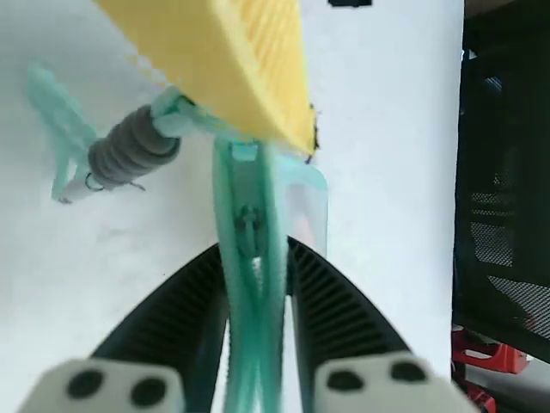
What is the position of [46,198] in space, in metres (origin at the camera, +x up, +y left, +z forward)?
(0.004, 0.112, 0.184)

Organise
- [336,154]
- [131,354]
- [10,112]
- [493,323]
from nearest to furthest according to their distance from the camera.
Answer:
[131,354] < [10,112] < [336,154] < [493,323]

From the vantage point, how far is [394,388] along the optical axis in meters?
0.073

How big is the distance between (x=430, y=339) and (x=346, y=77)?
0.980 feet

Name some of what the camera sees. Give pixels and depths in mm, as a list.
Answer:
- pouch [254, 344]: 122 mm

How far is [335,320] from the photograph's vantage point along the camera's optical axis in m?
0.099

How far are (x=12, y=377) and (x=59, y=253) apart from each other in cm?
5.9

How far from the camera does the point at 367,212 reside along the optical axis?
0.353 m

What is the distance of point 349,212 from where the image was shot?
13.23 inches

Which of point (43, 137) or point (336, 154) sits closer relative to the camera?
point (43, 137)

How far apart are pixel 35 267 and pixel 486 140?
584 millimetres

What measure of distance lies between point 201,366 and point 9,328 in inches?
5.32

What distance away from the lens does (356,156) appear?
34.0 cm

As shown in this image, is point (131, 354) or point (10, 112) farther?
point (10, 112)

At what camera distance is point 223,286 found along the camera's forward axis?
0.119m

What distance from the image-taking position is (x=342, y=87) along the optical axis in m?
0.327

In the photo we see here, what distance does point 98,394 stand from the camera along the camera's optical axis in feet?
0.234

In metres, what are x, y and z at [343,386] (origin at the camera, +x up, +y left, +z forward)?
(-0.035, -0.011, 0.076)
